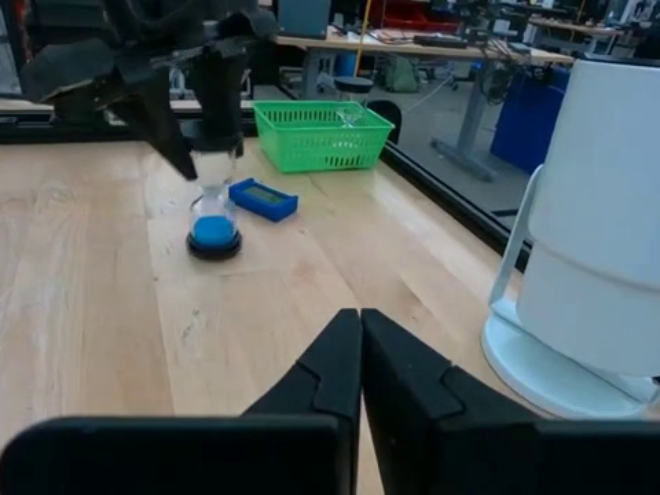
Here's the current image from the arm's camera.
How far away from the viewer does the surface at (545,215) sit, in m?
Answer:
about 0.242 m
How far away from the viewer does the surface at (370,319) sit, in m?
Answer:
about 0.096 m
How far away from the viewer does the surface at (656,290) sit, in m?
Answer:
about 0.214 m
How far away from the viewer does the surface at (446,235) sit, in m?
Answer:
about 0.439 m
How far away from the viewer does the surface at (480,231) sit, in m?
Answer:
about 0.439 m
